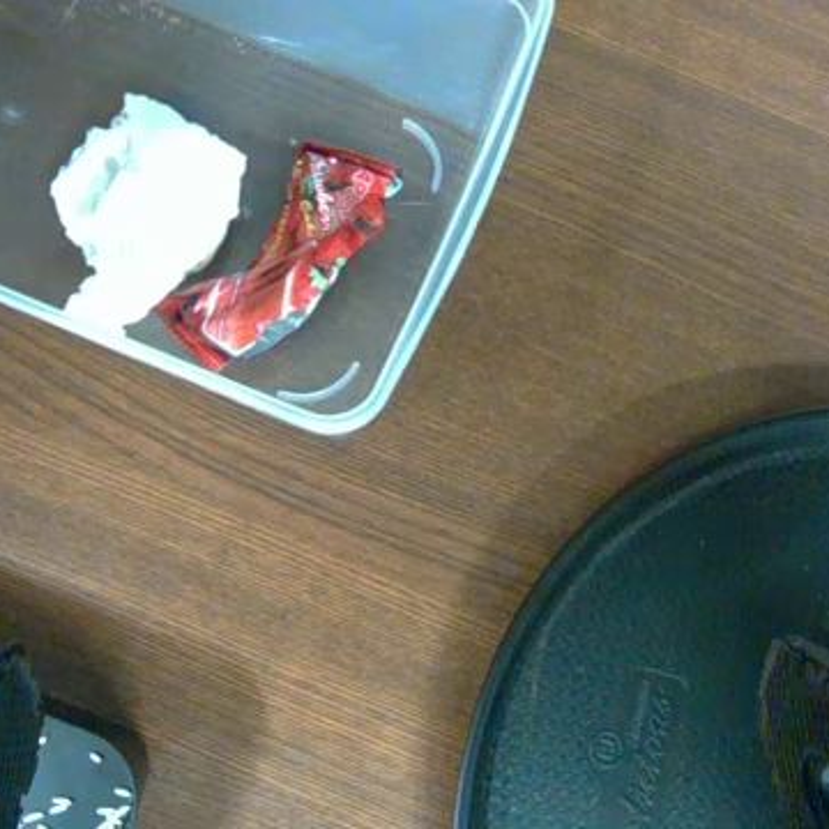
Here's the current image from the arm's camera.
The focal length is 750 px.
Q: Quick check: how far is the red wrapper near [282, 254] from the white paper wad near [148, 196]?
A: Roughly 6.1 centimetres
